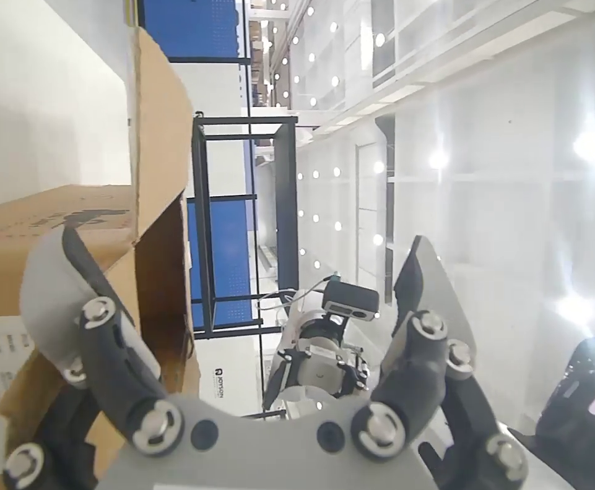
The camera is separated from the surface at (569, 399) by 0.52 metres.
The surface at (360, 42) and the surface at (569, 399) sit about 6.54 metres from each other.
The camera depth at the surface at (509, 278) is 4.56 metres.
